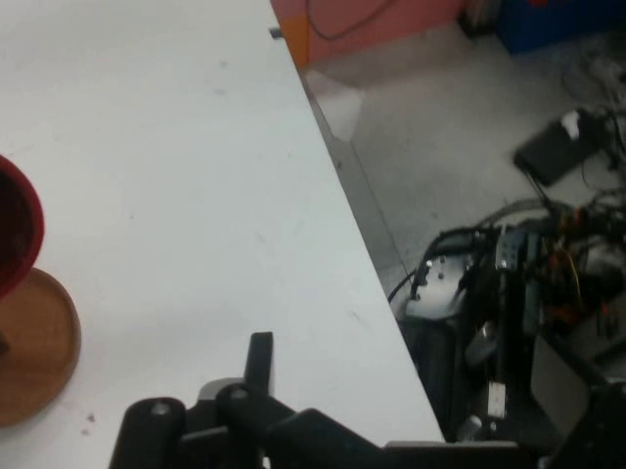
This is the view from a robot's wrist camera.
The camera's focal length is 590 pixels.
[INFO] range to the red mug: 359 mm
[INFO] the surface at [310, 322]–the surface at [136, 51] distance: 374 mm
[INFO] the surface at [571, 230]–the surface at [165, 390] distance: 573 mm
